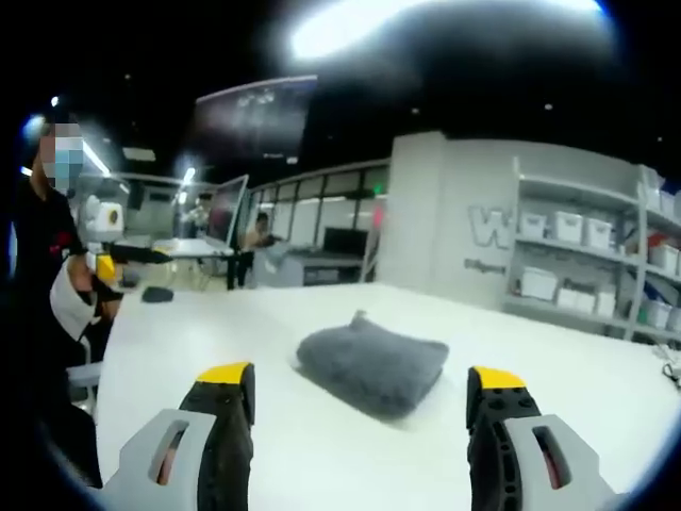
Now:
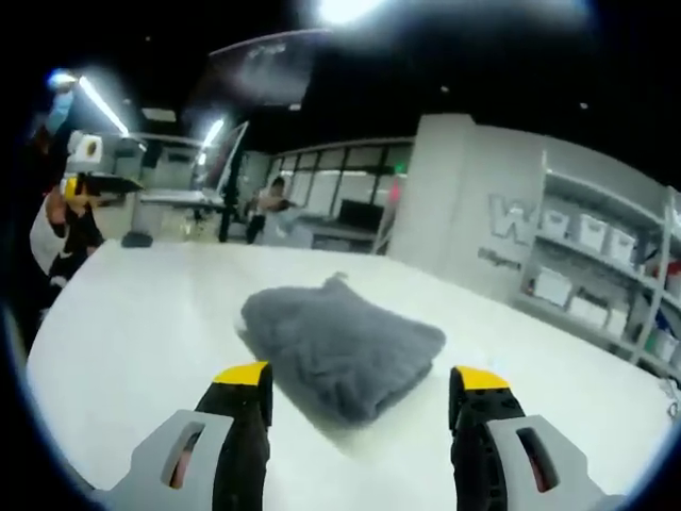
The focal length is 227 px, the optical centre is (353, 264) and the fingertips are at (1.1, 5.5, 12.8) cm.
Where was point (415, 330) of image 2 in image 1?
[428, 348]
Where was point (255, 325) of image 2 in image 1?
[315, 362]
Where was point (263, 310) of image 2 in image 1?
[320, 351]
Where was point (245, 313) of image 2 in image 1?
[301, 355]
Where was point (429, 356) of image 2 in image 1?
[438, 364]
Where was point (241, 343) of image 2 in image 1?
[300, 377]
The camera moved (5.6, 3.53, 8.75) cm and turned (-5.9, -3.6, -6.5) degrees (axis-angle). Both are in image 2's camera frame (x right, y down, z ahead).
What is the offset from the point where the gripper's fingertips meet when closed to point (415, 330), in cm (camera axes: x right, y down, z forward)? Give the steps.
In image 1: (428, 348)
Lens distortion: too large to triangulate
Estimated depth ≈ 24.9 cm
Right of the camera ≈ 7.2 cm
Down from the camera ≈ 7.6 cm
Offset = (right, down, depth) − fingertips = (7.2, 7.6, 24.9) − (1.1, 5.5, 12.8) = (6.1, 2.1, 12.1) cm
Is that point where the fingertips would close? no
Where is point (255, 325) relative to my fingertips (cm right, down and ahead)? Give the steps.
In image 1: (315, 362)
Lens distortion: small
Corrected for the turn = (315, 362) rotated by (5.9, 3.6, 6.5) degrees = (322, 331)
Disparity in x = 322 − 255 = 67 px
Pixels from centre = 322 − 353 = -31 px
Depth = (focal length × move right − pixels from centre × move ahead) ÷ disparity = (227 × 5.6 − (-31) × 8.75) ÷ 67 = (1271.2 − (-271.25)) ÷ 67 = 1542.45 ÷ 67 = 23.0 cm
Right of the camera ≈ -10.9 cm
Down from the camera ≈ 6.7 cm
Offset = (right, down, depth) − fingertips = (-10.9, 6.7, 23.0) − (1.1, 5.5, 12.8) = (-12.0, 1.2, 10.2) cm
Is that point where the fingertips would close? no
